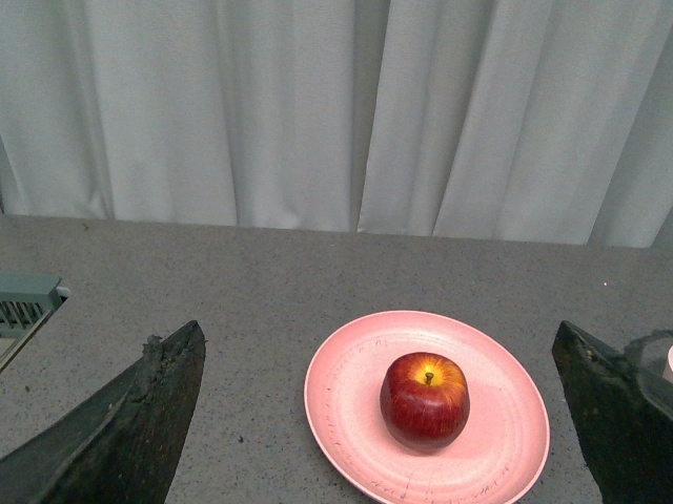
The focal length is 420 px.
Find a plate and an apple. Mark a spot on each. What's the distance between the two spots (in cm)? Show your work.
Plate: at (491, 464), depth ≈ 36.7 cm
Apple: at (424, 399), depth ≈ 33.8 cm
Offset across the image ≈ 9.5 cm
Depth offset = 36.7 - 33.8 = 2.9 cm
Total distance = sqrt(offset across the image^2 + depth offset^2) = sqrt(9.5^2 + 2.9^2) = 9.9 cm
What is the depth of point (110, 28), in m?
0.548
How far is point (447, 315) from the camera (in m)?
0.543
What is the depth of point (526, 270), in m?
0.642
